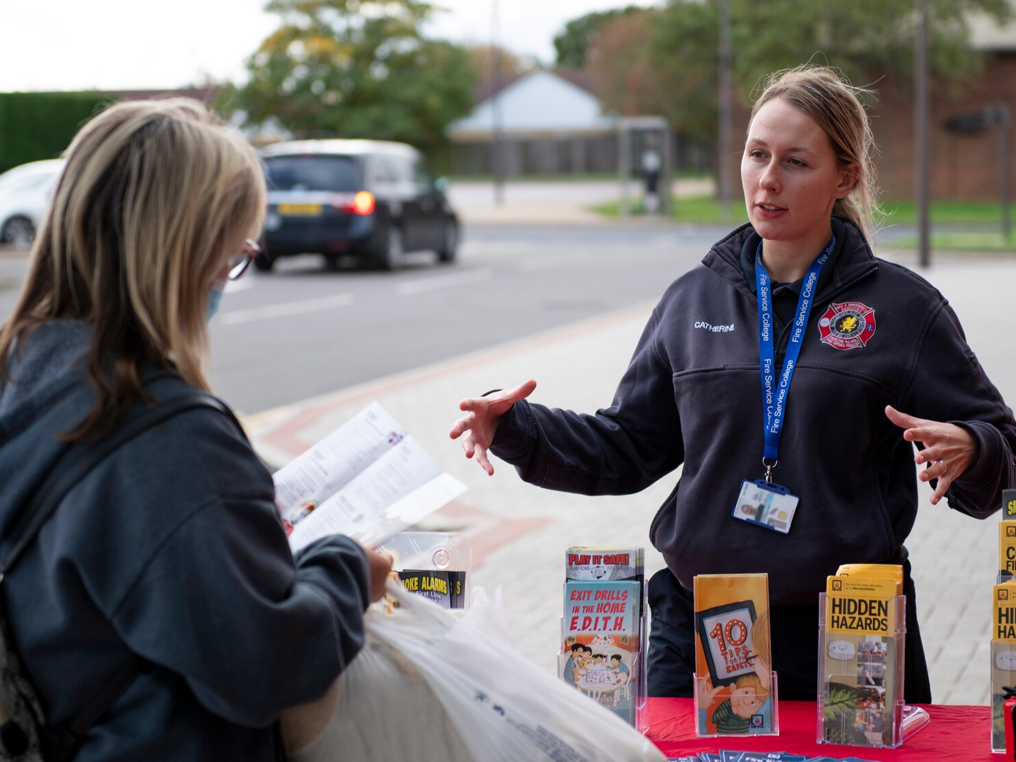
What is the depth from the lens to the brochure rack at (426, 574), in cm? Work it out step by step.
Edge pixels: (382, 546), (470, 546)
Actual span across the line of sight ≈ 17.6 cm
Span in the image = 470 - 382 = 88 px
Focal length ≈ 1400 px
Depth = focal length × actual span / span in the image = 1400 × 17.6 / 88 = 280.0 cm
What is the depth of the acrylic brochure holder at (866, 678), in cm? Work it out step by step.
Edge pixels: (873, 596), (873, 746)
Actual span across the line of sight ≈ 28.2 cm
Span in the image = 746 - 596 = 150 px
Depth = focal length × actual span / span in the image = 1400 × 28.2 / 150 = 263.2 cm
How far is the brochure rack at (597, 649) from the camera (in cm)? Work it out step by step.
Edge pixels: (641, 548), (638, 730)
Actual span across the line of sight ≈ 34.8 cm
Span in the image = √((641 - 638)² + (730 - 548)²) = 182 px
Depth = focal length × actual span / span in the image = 1400 × 34.8 / 182 = 267.7 cm
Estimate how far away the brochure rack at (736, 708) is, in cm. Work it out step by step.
Edge pixels: (694, 702), (778, 702)
Actual span across the line of sight ≈ 16.3 cm
Span in the image = 778 - 694 = 84 px
Depth = focal length × actual span / span in the image = 1400 × 16.3 / 84 = 271.7 cm
